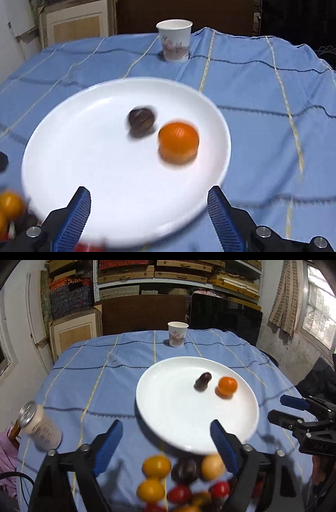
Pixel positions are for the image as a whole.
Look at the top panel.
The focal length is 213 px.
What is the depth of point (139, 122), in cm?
26.8
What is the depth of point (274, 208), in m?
0.181
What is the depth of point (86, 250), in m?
0.164
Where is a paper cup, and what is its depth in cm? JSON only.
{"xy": [174, 40], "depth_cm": 39.3}
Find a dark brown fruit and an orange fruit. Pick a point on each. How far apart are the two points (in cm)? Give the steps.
Dark brown fruit: at (141, 121), depth ≈ 26.8 cm
Orange fruit: at (179, 141), depth ≈ 22.2 cm
Gap in the image plane ≈ 4.8 cm
Depth gap = 26.8 - 22.2 = 4.6 cm
Total distance = sqrt(gap in the image plane^2 + depth gap^2) = sqrt(4.8^2 + 4.6^2) = 6.6 cm
